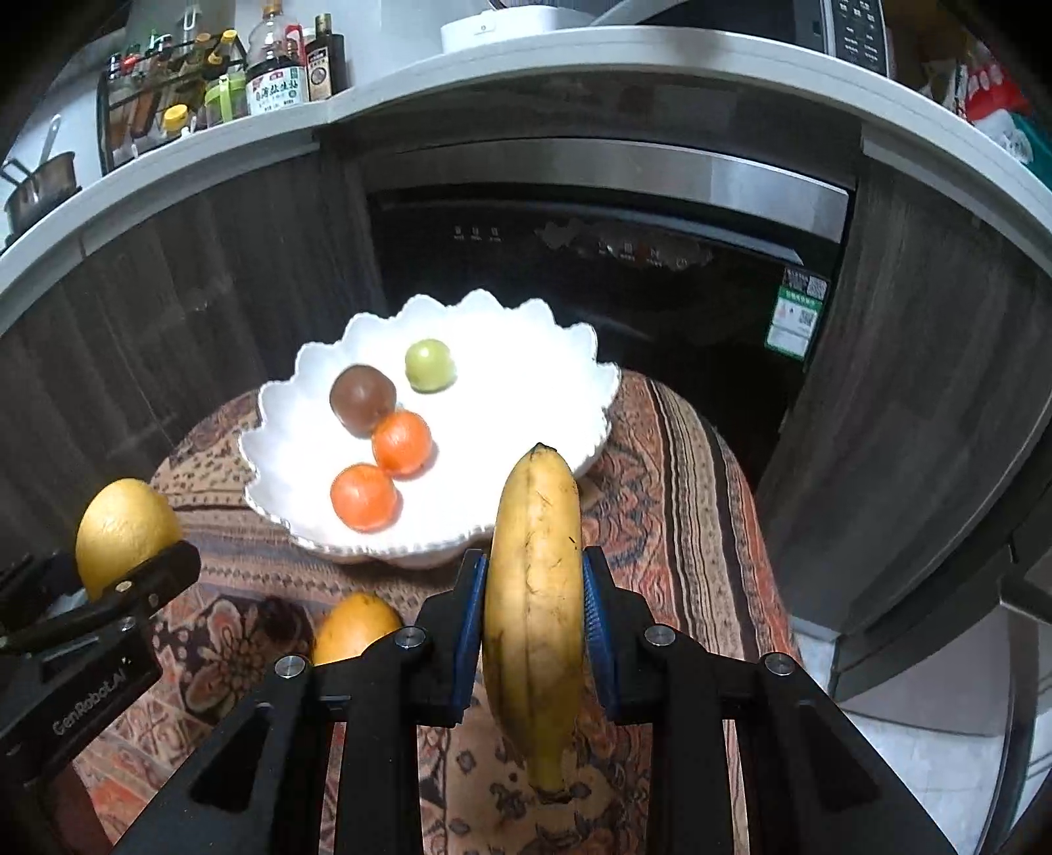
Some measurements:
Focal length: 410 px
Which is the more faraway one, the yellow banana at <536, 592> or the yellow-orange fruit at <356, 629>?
The yellow-orange fruit.

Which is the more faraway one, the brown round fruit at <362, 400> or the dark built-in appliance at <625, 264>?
The dark built-in appliance.

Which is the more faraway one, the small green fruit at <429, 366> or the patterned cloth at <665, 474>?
The small green fruit.

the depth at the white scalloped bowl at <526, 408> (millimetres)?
Roughly 336 mm.

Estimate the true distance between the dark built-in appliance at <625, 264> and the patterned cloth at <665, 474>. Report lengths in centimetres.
approx 22.3 cm

